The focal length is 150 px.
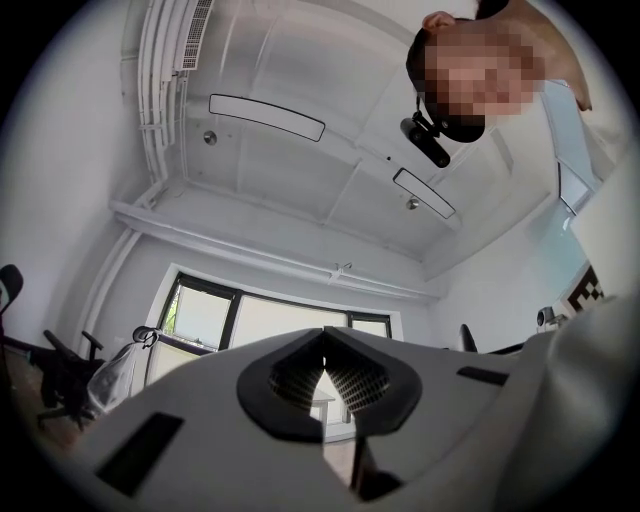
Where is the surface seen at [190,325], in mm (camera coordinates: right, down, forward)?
(-1740, 934, 1527)

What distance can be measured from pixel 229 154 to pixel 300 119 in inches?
53.10

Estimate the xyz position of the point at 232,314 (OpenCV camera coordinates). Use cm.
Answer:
(-112.1, 74.7, 167.5)

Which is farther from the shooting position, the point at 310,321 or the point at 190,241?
the point at 310,321

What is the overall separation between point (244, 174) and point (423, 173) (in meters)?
2.807

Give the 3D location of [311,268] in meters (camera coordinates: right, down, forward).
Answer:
(-0.118, 0.156, 1.794)

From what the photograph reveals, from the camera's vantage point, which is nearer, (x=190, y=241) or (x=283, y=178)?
(x=190, y=241)

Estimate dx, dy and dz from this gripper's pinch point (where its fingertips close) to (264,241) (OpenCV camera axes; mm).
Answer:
(-785, -245, 1875)

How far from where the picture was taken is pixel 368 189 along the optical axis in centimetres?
220.8

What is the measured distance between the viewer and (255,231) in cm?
200.8

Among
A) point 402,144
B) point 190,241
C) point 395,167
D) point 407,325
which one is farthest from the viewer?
point 407,325

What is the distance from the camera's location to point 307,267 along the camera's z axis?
1.778 m

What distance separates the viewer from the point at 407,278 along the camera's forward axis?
283.0 centimetres

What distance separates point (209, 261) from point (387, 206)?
2823 millimetres

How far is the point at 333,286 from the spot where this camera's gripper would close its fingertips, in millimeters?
2127

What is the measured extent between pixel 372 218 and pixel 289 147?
1.804 meters

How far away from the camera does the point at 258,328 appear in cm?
179.2

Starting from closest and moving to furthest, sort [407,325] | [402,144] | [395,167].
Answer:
[402,144]
[395,167]
[407,325]

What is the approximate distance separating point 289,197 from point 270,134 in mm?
997

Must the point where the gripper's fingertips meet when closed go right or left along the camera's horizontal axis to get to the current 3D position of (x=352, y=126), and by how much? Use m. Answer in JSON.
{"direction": "right", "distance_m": 0.393}

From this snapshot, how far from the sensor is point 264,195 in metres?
2.332

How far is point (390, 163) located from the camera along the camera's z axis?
1.899 meters

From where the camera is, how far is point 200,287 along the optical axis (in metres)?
1.677

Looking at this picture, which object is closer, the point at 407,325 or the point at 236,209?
the point at 236,209

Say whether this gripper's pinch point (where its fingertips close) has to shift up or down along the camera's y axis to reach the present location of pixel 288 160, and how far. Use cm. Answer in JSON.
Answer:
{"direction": "up", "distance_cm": 140.3}

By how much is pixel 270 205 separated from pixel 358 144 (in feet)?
5.327

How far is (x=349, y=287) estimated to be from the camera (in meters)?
2.212
